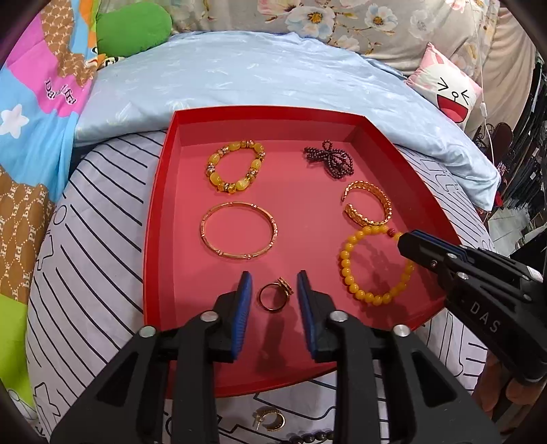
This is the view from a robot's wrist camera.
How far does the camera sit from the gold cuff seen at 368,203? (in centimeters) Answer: ~20.9 centimetres
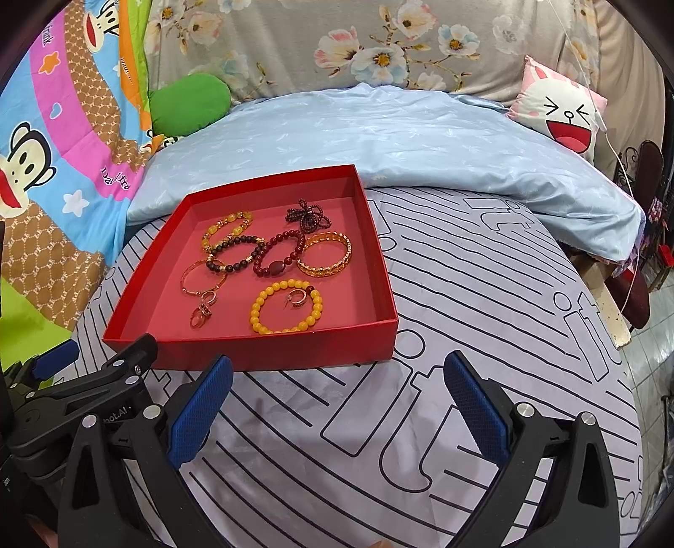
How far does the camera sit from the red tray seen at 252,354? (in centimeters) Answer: ~16.0 centimetres
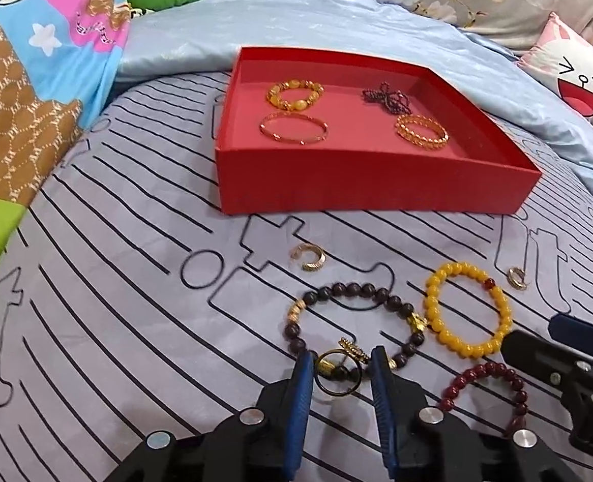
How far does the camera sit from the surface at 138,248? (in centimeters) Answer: ~17.4 centimetres
